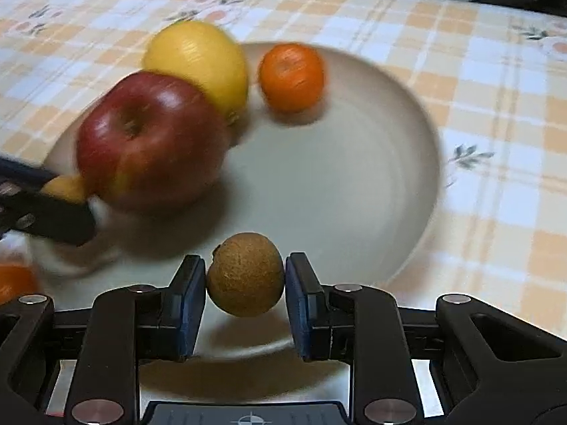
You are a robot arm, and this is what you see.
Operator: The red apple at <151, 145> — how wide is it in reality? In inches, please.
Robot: 2.4 in.
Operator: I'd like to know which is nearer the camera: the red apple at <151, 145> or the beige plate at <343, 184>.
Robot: The red apple.
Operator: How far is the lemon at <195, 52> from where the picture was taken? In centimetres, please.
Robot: 24.8 cm.
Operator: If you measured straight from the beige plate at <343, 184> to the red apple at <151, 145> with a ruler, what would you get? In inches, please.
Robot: 3.6 in.
